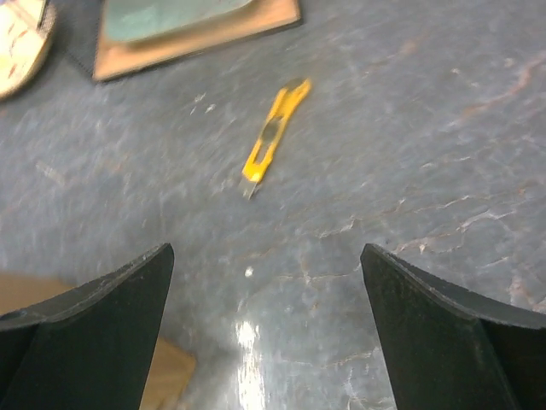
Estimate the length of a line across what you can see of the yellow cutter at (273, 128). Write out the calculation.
Actual size ~ 14.2 cm
Opposite edges: (241, 189), (301, 78)
Apparent size = sqrt((301 - 241)**2 + (189 - 78)**2) = 126 px
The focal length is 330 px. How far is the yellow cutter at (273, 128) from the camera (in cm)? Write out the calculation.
Depth = focal length * actual size / apparent size = 330 * 14.2 / 126 = 37.2 cm
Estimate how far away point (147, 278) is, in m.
0.120
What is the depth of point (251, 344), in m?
0.297
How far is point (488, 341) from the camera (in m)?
0.064
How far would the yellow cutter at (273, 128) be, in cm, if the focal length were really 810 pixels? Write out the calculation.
Depth = focal length * actual size / apparent size = 810 * 14.2 / 126 = 91.3 cm
